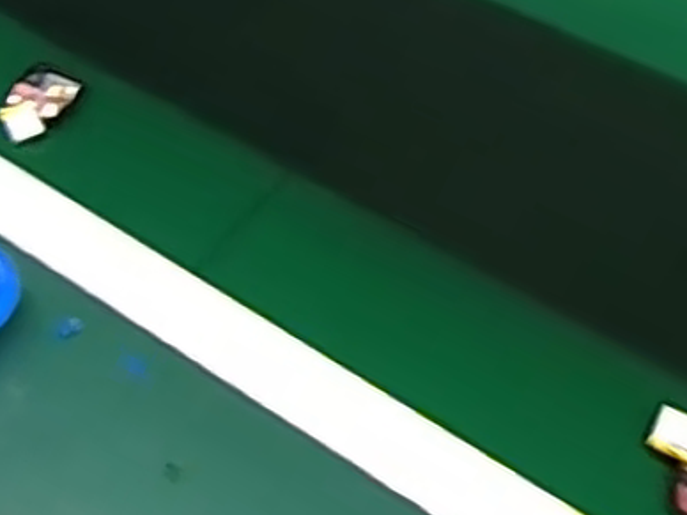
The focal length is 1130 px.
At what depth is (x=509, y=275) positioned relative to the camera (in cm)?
147.3

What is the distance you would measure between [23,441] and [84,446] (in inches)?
1.11

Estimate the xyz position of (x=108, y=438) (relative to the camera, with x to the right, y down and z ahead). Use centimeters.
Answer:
(-10.8, 8.4, 51.5)

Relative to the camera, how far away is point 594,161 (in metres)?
1.41

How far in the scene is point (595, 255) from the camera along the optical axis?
1.43m

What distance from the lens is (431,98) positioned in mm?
1469

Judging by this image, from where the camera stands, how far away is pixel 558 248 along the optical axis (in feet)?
4.74

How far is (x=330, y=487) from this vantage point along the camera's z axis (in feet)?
1.65

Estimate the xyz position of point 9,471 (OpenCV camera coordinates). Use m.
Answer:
(-0.151, 0.099, 0.499)

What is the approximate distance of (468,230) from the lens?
149.1cm

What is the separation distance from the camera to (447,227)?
1499 mm

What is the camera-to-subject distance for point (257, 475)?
50.8cm

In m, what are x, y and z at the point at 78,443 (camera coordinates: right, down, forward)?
(-0.122, 0.087, 0.511)
